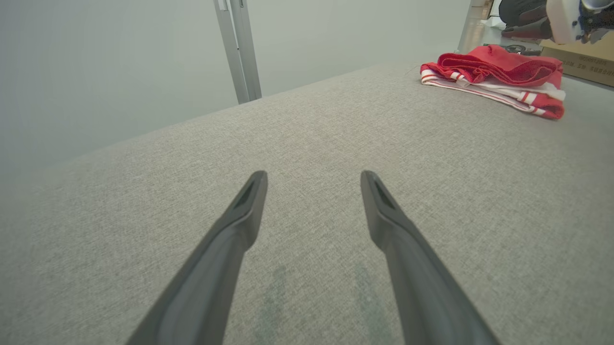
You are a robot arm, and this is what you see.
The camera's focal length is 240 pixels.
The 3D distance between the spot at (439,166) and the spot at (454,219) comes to 5.7 centimetres.
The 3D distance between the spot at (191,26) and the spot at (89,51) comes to 20.1 centimetres.
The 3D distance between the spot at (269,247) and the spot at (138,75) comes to 53.8 centimetres.
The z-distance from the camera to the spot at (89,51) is 42.6 centimetres.
